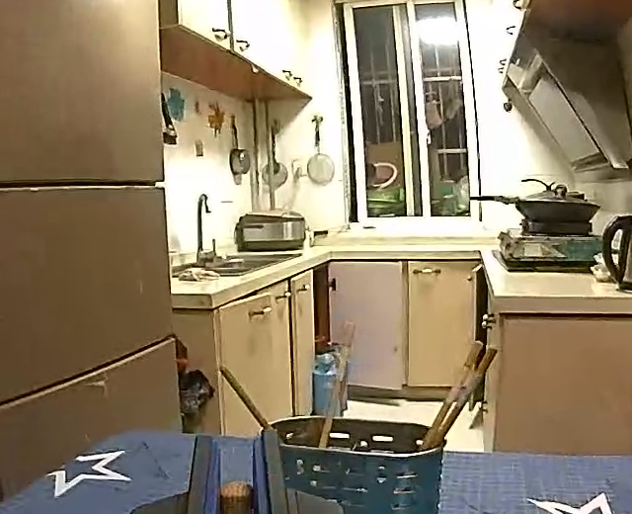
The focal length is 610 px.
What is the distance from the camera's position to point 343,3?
3.53 metres

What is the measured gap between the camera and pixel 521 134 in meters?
3.27

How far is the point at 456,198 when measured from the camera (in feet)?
11.69

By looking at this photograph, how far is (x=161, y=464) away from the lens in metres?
0.75

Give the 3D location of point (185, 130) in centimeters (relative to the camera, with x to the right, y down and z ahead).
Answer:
(-60.8, -60.0, 279.3)

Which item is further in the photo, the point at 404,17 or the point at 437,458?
the point at 404,17

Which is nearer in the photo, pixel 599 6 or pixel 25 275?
pixel 25 275

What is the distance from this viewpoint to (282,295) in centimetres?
237.2

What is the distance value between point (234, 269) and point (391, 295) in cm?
98.8

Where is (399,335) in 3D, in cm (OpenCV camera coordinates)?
(43.2, 39.7, 309.2)

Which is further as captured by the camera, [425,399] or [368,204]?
[368,204]

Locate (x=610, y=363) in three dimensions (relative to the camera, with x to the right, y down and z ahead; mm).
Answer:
(802, 270, 1488)

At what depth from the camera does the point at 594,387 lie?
1.51 meters

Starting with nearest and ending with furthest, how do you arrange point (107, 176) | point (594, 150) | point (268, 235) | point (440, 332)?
point (107, 176) < point (594, 150) < point (440, 332) < point (268, 235)

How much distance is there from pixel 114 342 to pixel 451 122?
111.98 inches

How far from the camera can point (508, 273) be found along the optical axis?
6.606 ft

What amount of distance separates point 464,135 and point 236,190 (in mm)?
1385

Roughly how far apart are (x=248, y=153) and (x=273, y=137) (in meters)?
0.21

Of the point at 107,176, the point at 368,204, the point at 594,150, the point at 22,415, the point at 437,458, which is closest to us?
the point at 437,458

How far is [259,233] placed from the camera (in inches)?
129.07

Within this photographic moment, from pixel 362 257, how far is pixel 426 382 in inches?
28.55

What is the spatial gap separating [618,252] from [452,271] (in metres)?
1.38

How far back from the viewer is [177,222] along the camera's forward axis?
264.8 cm
